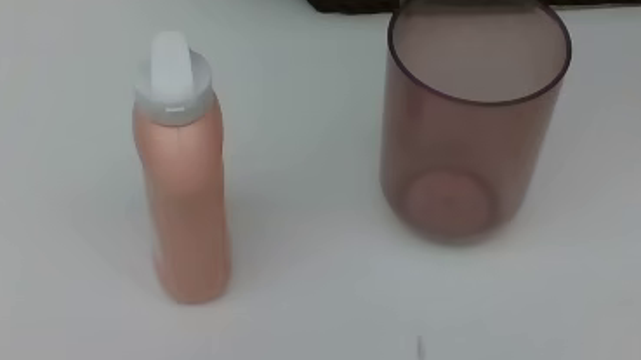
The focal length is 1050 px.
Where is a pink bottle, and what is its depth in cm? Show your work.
Position in the image: (178, 119)
Opposite edges: (145, 169), (223, 165)
Apparent span = √((223 − 145)² + (169 − 165)²) = 78 px
Physical span ≈ 2.9 cm
Depth = focal length × physical span / apparent span = 1050 × 2.9 / 78 = 39.0 cm
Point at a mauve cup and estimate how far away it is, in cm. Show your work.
Position in the image: (480, 53)
Opposite edges: (384, 107), (549, 115)
Apparent span = √((549 − 384)² + (115 − 107)²) = 165 px
Physical span ≈ 6.4 cm
Depth = focal length × physical span / apparent span = 1050 × 6.4 / 165 = 40.7 cm
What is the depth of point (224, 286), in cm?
44.2
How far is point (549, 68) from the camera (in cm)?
41.0
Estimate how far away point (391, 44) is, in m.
0.400
